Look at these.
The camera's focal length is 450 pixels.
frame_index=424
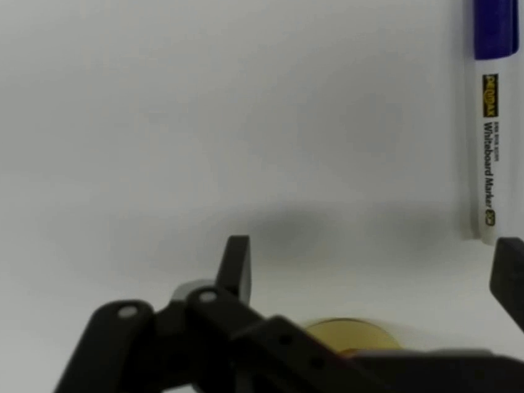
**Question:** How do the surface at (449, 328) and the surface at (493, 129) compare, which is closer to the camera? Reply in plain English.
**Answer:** That's the surface at (493, 129).

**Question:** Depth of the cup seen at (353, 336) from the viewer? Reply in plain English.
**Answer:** 252 mm.

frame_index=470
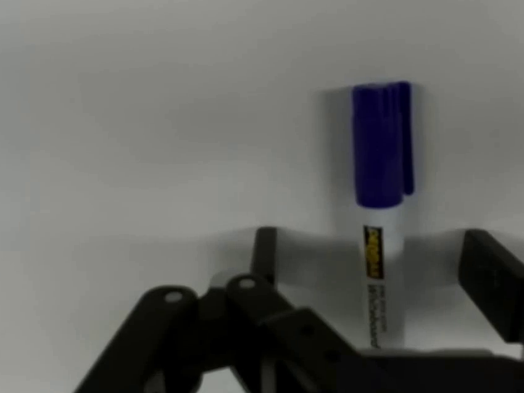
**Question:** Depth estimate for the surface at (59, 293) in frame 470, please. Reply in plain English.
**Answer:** Around 176 mm.

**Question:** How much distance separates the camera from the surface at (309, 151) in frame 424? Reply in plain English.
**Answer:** Approximately 230 mm.

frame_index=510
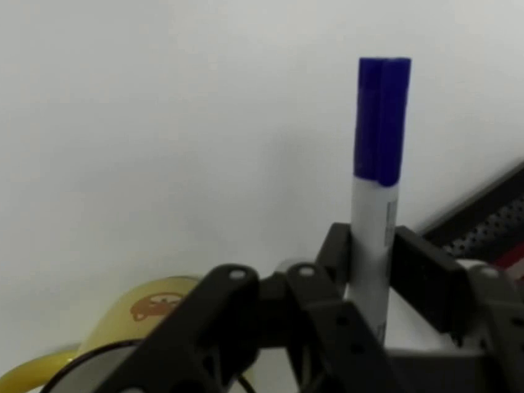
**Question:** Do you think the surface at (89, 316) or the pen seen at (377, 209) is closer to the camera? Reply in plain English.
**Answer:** The pen seen at (377, 209) is the nearer one.

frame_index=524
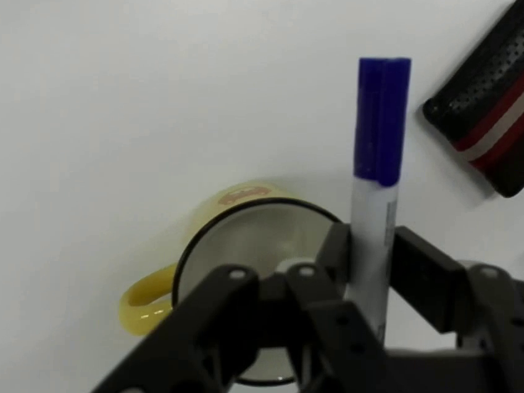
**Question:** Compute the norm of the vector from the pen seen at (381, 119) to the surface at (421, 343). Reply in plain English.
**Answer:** approx 66 mm

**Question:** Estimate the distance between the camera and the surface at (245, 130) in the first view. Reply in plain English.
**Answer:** I'd estimate 230 mm.

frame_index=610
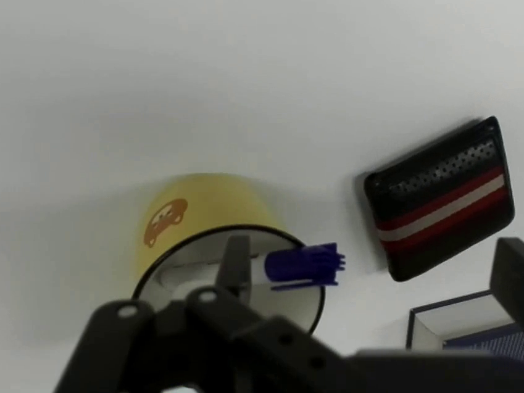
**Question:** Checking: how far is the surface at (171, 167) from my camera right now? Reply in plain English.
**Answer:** Depth: 274 mm.

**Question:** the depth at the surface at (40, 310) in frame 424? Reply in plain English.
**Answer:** About 285 mm from the camera.

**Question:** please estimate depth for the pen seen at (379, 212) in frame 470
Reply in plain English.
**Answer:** Approximately 151 mm.

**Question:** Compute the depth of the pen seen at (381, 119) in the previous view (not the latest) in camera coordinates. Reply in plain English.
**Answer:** Somewhere near 131 mm.

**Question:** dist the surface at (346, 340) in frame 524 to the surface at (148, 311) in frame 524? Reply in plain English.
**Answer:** ~171 mm

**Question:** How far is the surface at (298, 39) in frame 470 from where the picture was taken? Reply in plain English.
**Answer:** Somewhere near 138 mm.

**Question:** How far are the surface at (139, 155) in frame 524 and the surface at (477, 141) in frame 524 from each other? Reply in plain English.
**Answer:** Approximately 211 mm.

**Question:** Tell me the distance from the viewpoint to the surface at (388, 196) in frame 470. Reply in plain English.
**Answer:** The depth is 147 mm.

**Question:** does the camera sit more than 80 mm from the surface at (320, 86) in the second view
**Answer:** Yes

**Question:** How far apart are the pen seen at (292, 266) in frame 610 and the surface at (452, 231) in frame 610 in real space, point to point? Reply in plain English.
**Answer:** Around 164 mm, point to point.

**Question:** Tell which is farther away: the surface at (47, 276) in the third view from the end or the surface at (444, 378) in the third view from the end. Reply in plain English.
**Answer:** The surface at (47, 276) in the third view from the end, by depth.

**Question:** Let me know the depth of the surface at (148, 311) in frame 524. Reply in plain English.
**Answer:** I'd estimate 240 mm.

